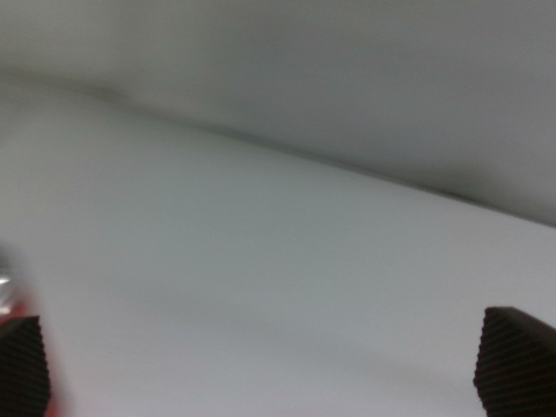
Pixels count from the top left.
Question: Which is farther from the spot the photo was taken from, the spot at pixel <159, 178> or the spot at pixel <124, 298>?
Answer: The spot at pixel <159, 178>, it's more distant.

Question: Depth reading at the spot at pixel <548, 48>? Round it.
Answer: Close to 43 centimeters.

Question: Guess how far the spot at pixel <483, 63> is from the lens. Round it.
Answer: Roughly 45 centimeters.

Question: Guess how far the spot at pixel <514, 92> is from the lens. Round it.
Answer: It's 46 centimeters away.

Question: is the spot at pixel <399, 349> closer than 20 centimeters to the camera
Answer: no

